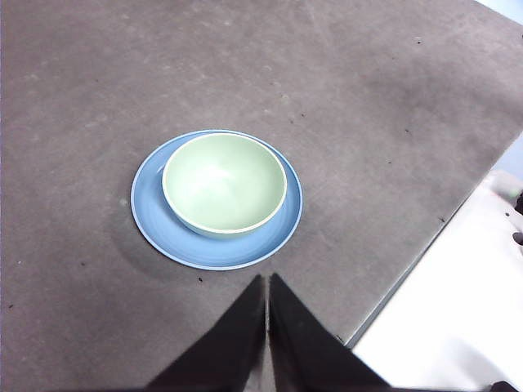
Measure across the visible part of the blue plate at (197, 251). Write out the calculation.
Physical size: about 20.2 cm
Edge pixels: (131, 200), (301, 200)
Size in the image = 301 - 131 = 170 px
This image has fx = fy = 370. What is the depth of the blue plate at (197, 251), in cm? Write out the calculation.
Depth = focal length * physical size / size in the image = 370 * 20.2 / 170 = 44.0 cm
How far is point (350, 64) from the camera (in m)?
0.658
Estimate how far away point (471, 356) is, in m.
0.389
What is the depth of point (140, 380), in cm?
34.0
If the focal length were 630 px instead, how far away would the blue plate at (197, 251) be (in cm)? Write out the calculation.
Depth = focal length * physical size / size in the image = 630 * 20.2 / 170 = 74.9 cm
